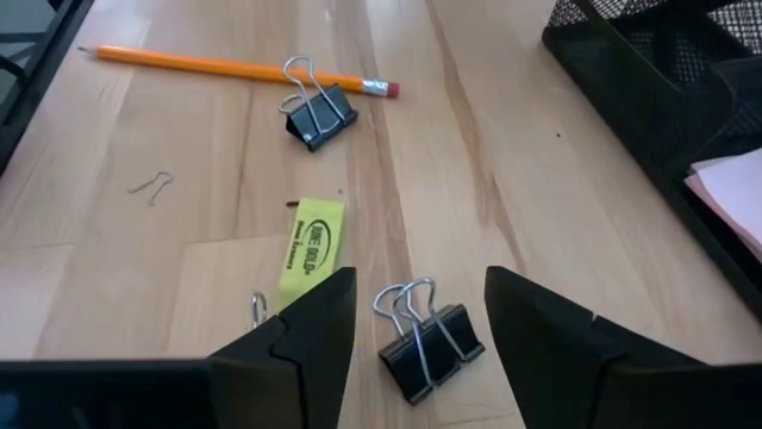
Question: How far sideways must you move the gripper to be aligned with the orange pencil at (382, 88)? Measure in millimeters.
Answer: 11mm left.

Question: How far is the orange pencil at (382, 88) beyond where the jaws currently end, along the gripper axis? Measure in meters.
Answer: 0.122m.

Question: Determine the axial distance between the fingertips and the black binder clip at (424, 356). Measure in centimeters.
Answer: 1.1cm.

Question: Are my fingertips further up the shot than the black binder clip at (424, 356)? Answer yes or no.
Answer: Yes.

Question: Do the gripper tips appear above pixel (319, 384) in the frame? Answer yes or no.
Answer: Yes.

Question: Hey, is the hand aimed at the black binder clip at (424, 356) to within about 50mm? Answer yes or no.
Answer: Yes.

